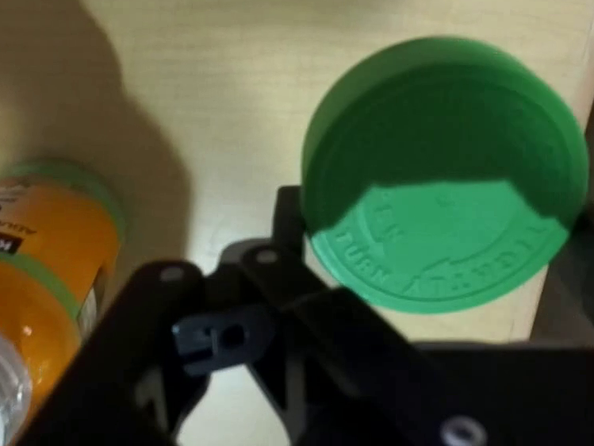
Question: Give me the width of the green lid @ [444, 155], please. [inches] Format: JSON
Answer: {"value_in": 2.7}

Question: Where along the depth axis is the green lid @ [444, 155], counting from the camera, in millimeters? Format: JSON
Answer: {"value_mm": 137}

